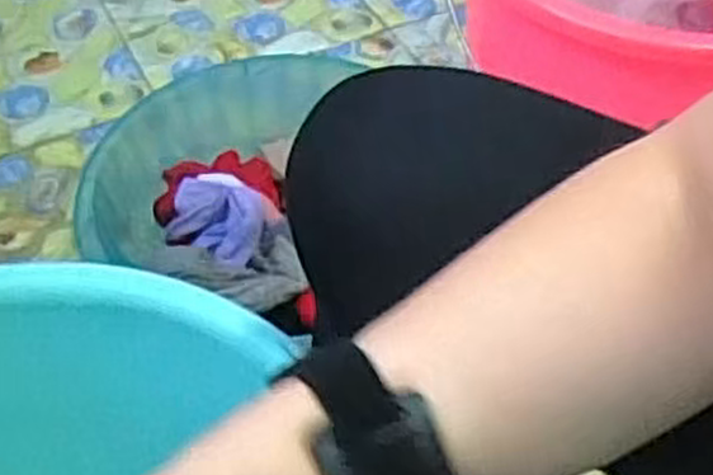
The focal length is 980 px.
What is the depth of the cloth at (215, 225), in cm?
89.3
